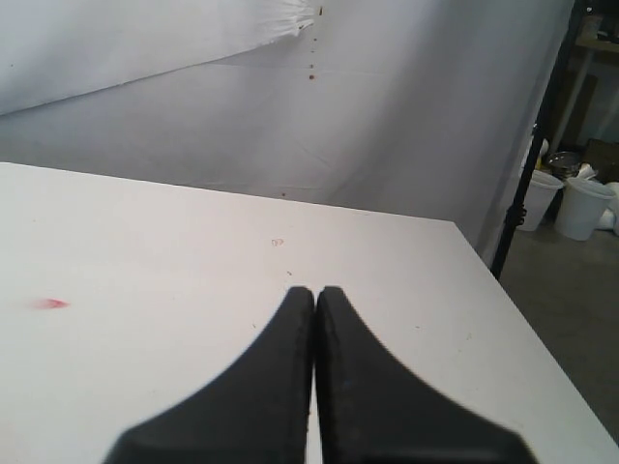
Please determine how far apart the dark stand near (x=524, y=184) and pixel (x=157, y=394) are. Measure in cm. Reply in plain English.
Taking depth into account, the dark stand near (x=524, y=184) and pixel (x=157, y=394) are 85.0 cm apart.
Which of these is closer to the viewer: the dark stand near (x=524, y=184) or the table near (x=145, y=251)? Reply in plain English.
When the dark stand near (x=524, y=184) and the table near (x=145, y=251) are compared by distance to the camera, the closer is the table.
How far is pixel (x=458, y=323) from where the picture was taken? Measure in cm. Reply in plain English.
The image puts pixel (x=458, y=323) at a depth of 50.4 cm.
